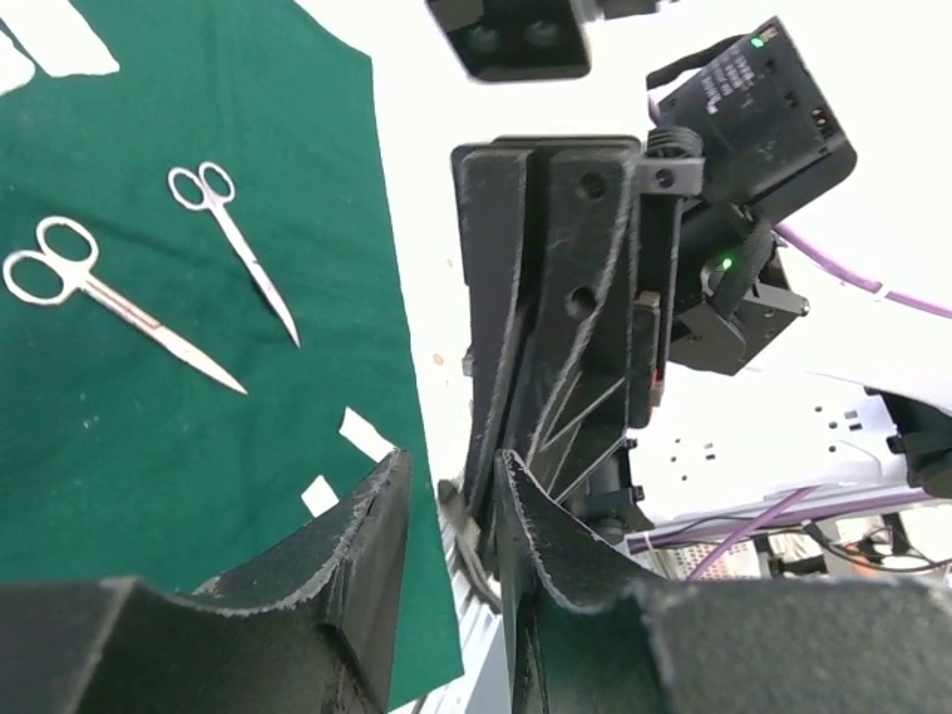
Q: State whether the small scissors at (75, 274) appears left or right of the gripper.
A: Left.
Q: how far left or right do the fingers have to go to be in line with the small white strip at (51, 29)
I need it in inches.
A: Close to 9.1 in to the left.
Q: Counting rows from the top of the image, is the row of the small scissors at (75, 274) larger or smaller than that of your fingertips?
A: The row number is smaller for the small scissors at (75, 274).
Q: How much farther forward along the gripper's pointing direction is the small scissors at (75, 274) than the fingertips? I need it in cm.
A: The small scissors at (75, 274) is 14.8 cm ahead.
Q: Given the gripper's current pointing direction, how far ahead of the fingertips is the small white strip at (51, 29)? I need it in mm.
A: Close to 271 mm.
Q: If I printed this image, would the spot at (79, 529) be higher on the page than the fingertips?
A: No.
